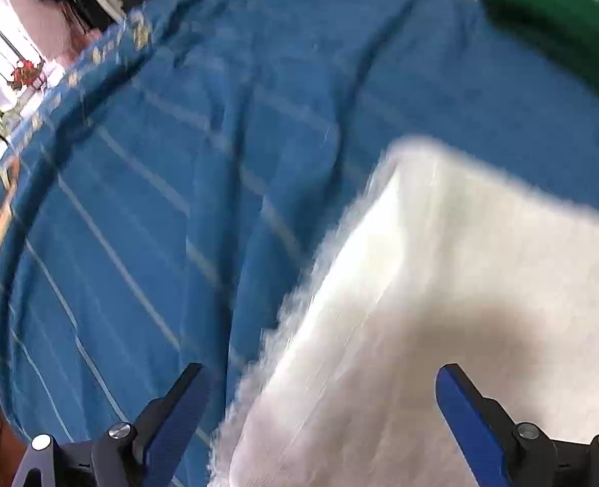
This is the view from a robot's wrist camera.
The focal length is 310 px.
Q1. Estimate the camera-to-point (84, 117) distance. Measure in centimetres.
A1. 30.2

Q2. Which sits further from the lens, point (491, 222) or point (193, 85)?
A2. point (193, 85)

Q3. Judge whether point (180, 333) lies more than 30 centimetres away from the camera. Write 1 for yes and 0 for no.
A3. 0

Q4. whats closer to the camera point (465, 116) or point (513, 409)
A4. point (513, 409)

